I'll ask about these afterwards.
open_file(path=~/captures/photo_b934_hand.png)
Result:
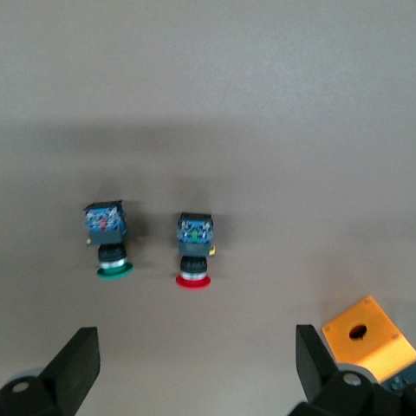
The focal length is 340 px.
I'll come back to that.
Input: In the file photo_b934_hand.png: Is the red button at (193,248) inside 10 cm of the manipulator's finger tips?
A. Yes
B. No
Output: B.
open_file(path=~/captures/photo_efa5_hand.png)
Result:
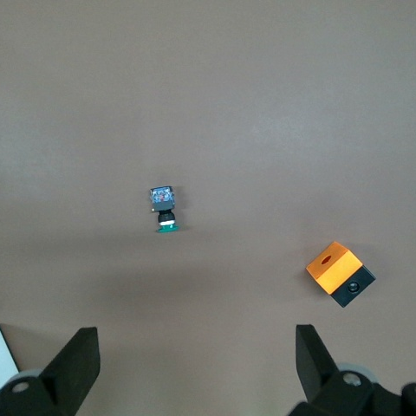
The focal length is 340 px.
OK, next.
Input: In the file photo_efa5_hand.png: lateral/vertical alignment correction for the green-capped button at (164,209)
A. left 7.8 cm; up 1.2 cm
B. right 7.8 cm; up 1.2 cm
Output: A.
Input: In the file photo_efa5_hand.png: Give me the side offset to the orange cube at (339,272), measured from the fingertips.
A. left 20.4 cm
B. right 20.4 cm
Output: B.
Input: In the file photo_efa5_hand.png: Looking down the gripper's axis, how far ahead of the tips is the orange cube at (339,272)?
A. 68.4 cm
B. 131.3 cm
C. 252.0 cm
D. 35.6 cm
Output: D.
